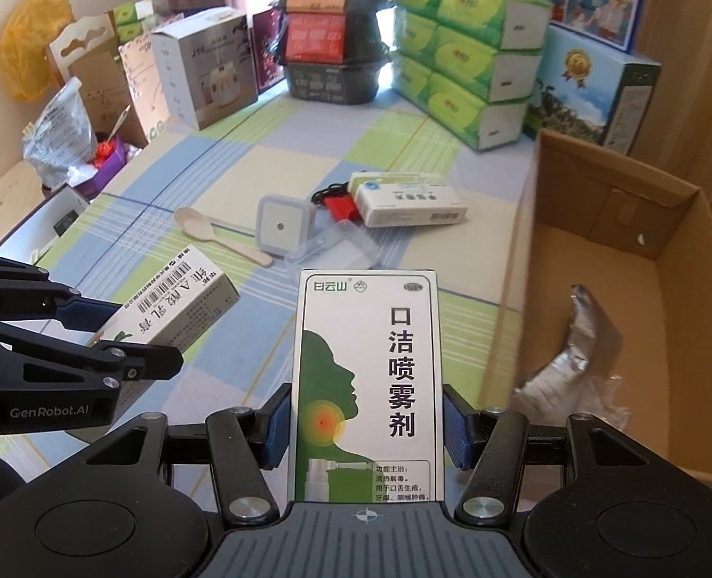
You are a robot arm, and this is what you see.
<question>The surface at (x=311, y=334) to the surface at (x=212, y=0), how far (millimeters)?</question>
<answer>A straight line from the surface at (x=311, y=334) to the surface at (x=212, y=0) would be 1925 mm long.</answer>
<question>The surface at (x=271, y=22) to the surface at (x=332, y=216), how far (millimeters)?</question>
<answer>A straight line from the surface at (x=271, y=22) to the surface at (x=332, y=216) would be 441 mm long.</answer>
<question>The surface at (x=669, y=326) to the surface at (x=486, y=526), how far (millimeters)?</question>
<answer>A straight line from the surface at (x=669, y=326) to the surface at (x=486, y=526) would be 441 mm long.</answer>
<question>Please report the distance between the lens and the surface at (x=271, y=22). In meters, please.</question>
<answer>Relative to the camera, the surface at (x=271, y=22) sits at a depth of 0.597 m.</answer>
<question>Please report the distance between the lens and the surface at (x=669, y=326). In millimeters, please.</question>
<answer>Along the camera's viewing axis, the surface at (x=669, y=326) is 345 mm out.</answer>
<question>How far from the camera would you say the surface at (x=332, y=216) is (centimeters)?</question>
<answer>The surface at (x=332, y=216) is at a depth of 46.3 cm.</answer>
